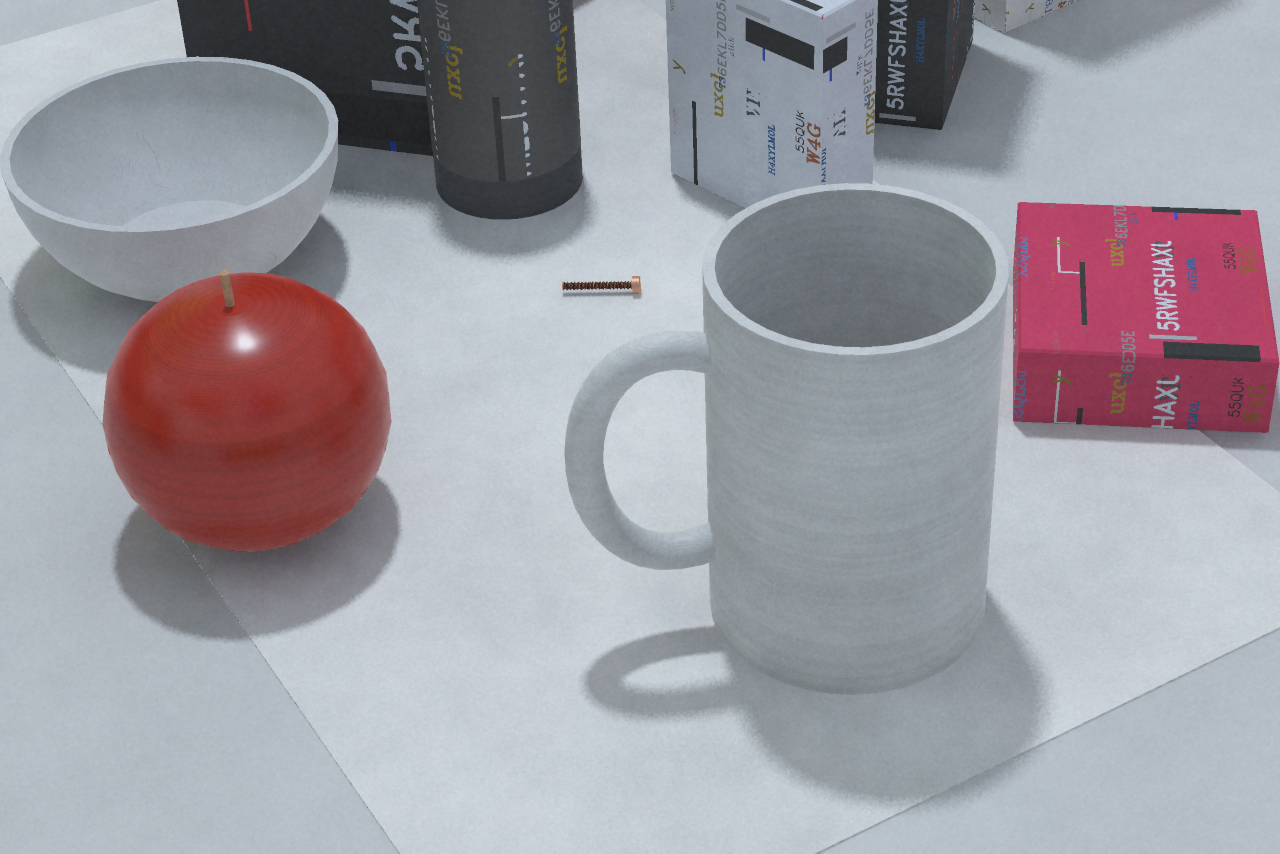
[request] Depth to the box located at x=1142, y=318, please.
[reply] 0.700 m
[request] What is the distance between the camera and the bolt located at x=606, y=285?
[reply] 0.764 m
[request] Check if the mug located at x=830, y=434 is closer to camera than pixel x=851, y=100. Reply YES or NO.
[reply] YES
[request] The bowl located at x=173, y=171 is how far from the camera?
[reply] 0.810 m
